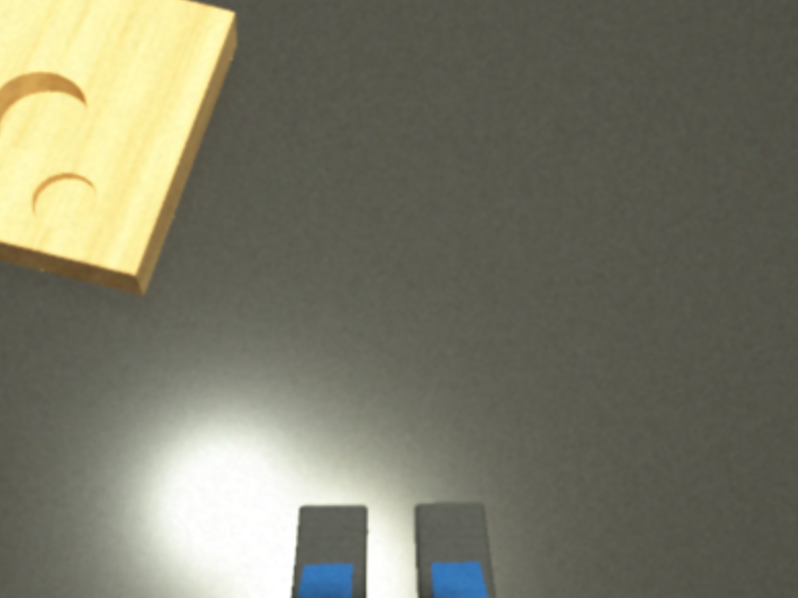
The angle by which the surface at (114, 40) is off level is 0°.
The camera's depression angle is 67°.
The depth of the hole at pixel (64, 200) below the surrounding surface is 0.4 cm.
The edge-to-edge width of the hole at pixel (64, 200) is 2.1 cm.
